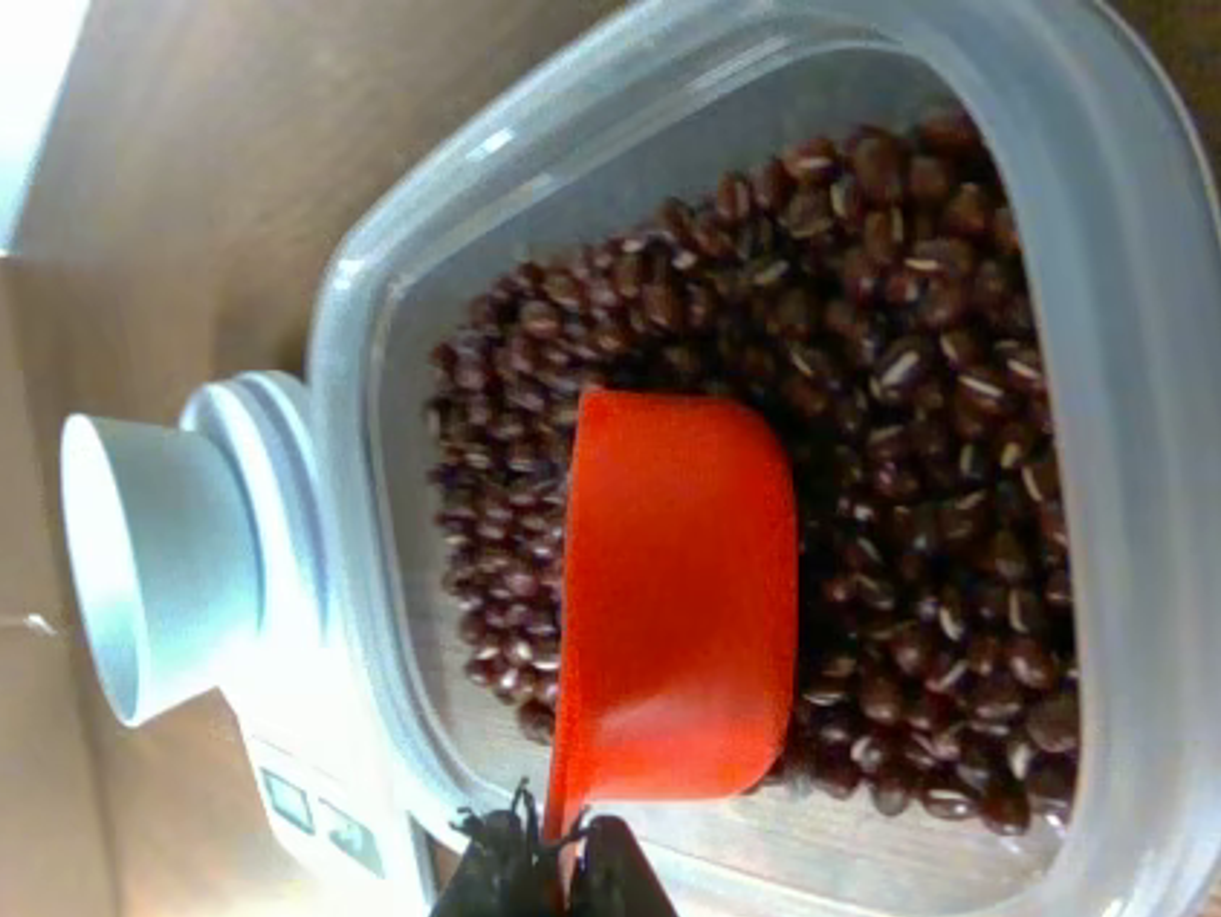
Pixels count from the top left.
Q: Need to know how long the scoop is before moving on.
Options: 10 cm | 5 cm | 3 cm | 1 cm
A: 5 cm
